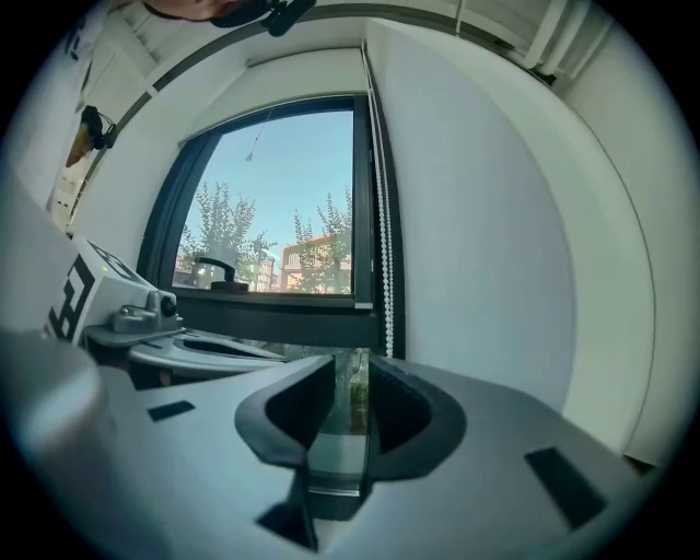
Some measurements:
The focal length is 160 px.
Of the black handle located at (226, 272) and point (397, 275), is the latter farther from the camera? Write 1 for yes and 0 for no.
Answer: 0
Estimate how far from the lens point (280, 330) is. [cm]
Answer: 30.1 cm
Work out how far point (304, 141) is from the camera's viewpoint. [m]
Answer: 0.382 m
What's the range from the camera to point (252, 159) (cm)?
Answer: 38.7 cm
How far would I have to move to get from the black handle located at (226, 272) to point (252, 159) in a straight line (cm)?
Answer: 34.4 cm
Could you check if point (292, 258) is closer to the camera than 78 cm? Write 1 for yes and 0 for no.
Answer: 1
